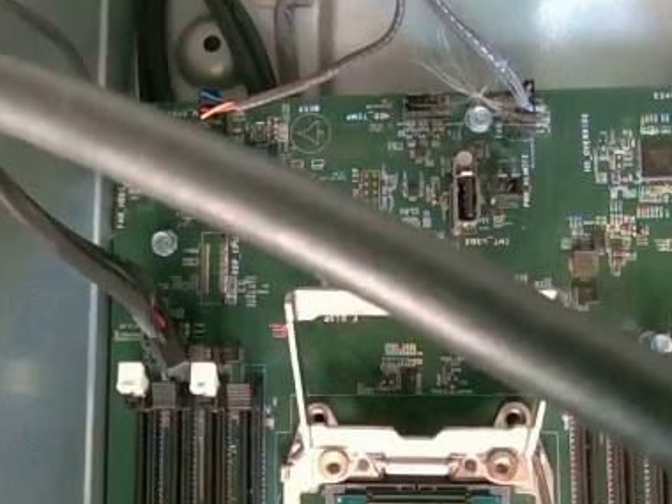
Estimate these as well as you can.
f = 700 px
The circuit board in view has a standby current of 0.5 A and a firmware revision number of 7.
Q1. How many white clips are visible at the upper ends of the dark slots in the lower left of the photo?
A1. Two white clips.

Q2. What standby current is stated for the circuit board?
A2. 0.5 A.

Q3. Checking: how far is point 563,451 from my camera right now? Round it. Use a full sentence.
A3. From the viewpoint of this photo, point 563,451 is 19 cm away.

Q4. Which would the camera see as farther away: point 349,0 or the green board located at 621,229? Use a full sentence.
A4. In this photo, of point 349,0 and the green board located at 621,229, the more distant one is point 349,0.

Q5. Distance of point 313,462 from the lens? Round it. Use a full sentence.
A5. The camera sees point 313,462 at a depth of 19 cm.

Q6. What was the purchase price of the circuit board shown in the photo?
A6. The photo cannot show its price.

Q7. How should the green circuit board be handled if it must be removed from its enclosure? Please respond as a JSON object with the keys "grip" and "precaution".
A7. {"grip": "Hold the board by its edges and avoid touching the components.", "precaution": "Disconnect the power and all cables, and wear a grounding strap."}

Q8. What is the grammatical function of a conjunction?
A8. A conjunction joins words, phrases or clauses together.

